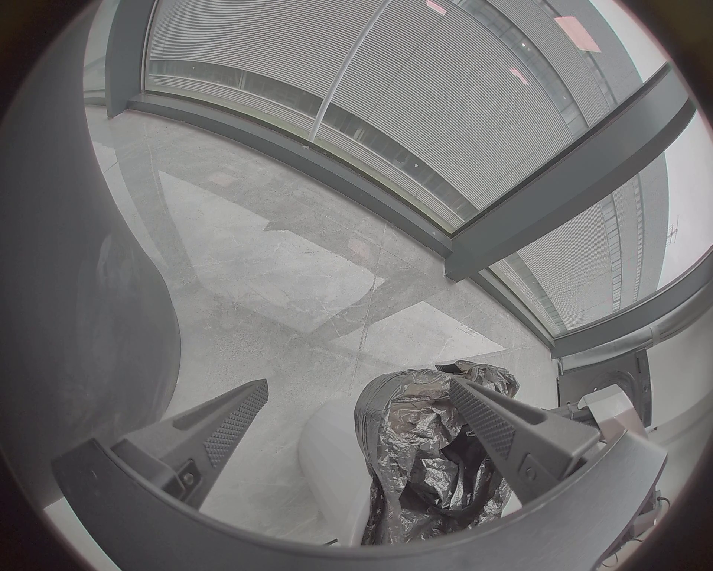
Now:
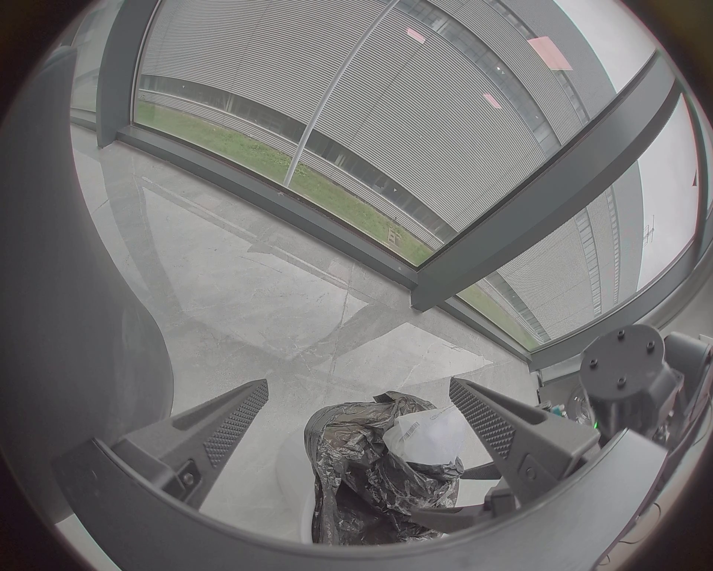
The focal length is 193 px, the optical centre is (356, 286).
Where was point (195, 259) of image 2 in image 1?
[211, 212]
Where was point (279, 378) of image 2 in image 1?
[304, 344]
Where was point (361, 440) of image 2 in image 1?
[433, 421]
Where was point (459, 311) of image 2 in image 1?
[491, 284]
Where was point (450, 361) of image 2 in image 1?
[482, 338]
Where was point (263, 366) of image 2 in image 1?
[286, 330]
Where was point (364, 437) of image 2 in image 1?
[438, 418]
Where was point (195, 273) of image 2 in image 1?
[211, 226]
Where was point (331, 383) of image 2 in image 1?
[363, 352]
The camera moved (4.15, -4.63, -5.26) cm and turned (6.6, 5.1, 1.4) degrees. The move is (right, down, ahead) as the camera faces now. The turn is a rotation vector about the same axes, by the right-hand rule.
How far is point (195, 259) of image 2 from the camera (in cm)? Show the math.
Match in image 1: (211, 212)
Lens distortion: too large to triangulate
Depth ~ 36.5 cm
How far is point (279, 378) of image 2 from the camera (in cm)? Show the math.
Match in image 1: (304, 344)
Lens distortion: too large to triangulate
Depth ~ 36.0 cm
